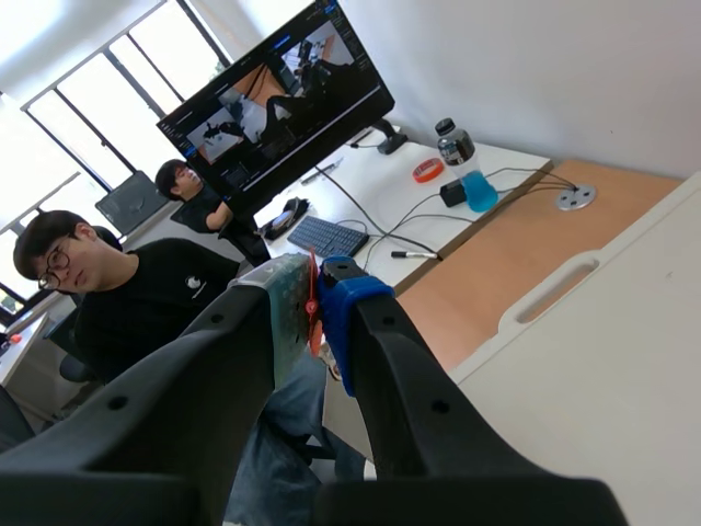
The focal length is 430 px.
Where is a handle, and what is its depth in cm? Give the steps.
Pixel: (585, 262)
Endpoints: (500, 331), (598, 252)
Span in the image = √((598 − 500)² + (331 − 252)²) = 126 px
True span ≈ 13.2 cm
Depth = focal length × true span ÷ span in the image = 430 × 13.2 ÷ 126 = 45.0 cm
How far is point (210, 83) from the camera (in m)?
1.173
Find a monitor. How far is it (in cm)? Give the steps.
Pixel: (276, 114)
Endpoints: (198, 174), (363, 48)
Span in the image = √((363 − 198)² + (174 − 48)²) = 208 px
True span ≈ 60.3 cm
Depth = focal length × true span ÷ span in the image = 430 × 60.3 ÷ 208 = 124.7 cm
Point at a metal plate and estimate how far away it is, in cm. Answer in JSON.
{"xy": [571, 199], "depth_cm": 84.9}
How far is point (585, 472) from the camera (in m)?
0.310
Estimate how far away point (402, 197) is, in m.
1.235
